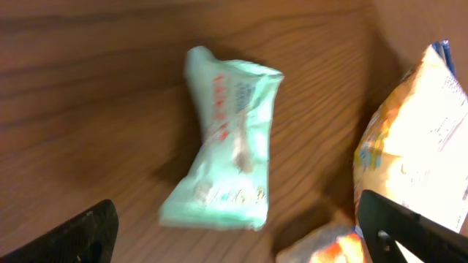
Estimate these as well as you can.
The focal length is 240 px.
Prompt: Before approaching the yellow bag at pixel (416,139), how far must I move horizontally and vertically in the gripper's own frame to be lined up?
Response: The in-plane displacement from the gripper axis to the yellow bag at pixel (416,139) amounts to 18.4 centimeters to the right and 3.4 centimeters down.

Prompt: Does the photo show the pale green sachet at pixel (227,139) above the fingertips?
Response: Yes.

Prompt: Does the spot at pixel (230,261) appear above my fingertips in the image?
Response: No.

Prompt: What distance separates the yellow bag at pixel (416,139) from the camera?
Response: Roughly 23.5 centimeters from the viewpoint.

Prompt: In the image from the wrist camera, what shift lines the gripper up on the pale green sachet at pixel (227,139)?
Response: You'd go 0.3 centimeters to the left and 0.5 centimeters up.

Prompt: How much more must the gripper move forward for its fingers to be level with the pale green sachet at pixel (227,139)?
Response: That'd be 6.0 centimeters.

